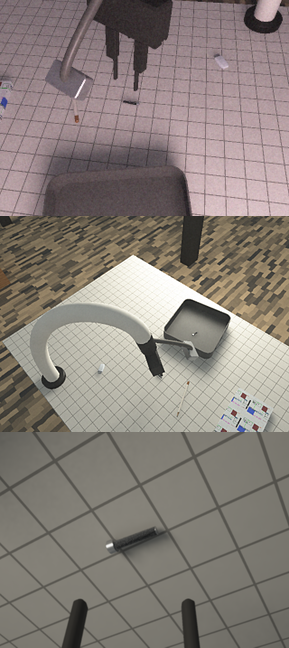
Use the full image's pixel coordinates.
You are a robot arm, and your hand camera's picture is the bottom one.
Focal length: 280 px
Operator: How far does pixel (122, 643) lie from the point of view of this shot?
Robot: About 24.2 cm
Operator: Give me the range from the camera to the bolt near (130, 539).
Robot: About 17.5 cm
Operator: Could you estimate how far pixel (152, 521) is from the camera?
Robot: About 17.5 cm
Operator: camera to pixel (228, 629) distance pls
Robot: About 22.4 cm
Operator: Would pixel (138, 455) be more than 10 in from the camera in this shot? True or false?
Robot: False
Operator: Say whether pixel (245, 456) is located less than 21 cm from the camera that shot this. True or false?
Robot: True
